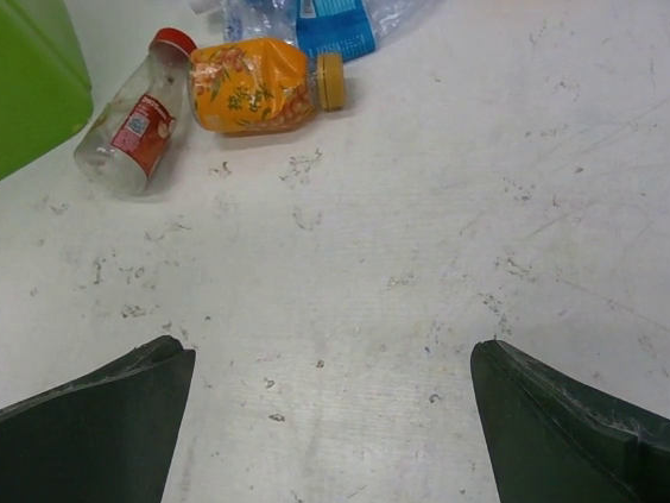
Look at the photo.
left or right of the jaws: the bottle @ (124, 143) left
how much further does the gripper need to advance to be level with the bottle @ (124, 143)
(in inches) 9.8
